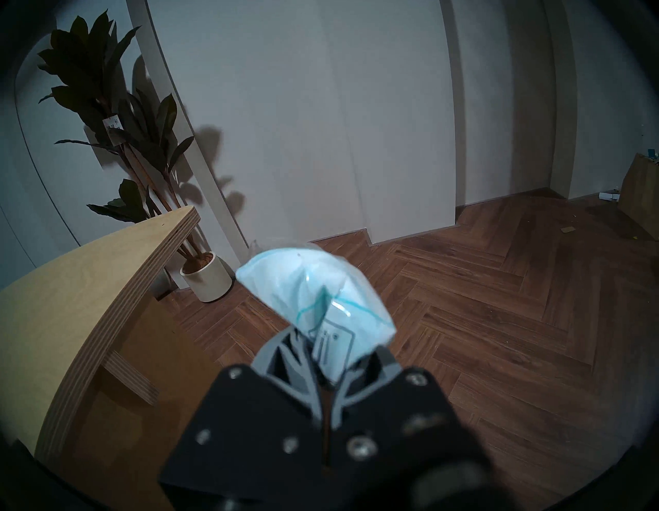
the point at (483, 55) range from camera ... 1.06 m.
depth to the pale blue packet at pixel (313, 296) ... 0.10 m.
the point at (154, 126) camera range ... 1.01 m.
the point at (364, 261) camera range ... 1.34 m.
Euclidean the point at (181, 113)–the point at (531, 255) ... 1.85 m.
